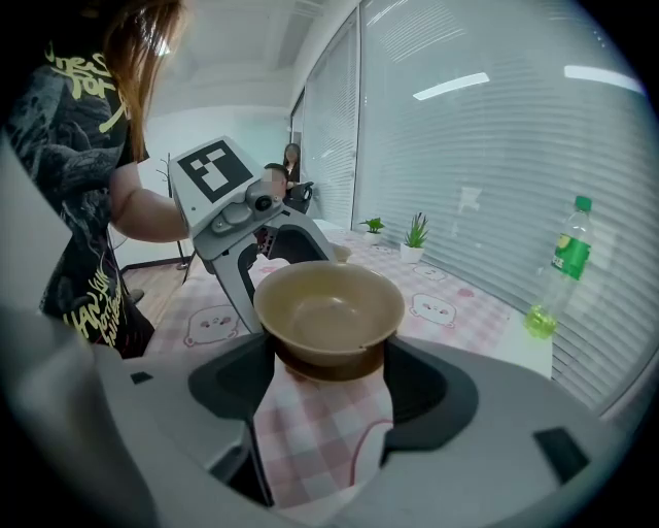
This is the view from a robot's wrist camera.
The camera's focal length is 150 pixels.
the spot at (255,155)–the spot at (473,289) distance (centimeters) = 280.4
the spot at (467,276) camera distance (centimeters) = 33.5
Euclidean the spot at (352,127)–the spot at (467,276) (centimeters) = 84.0
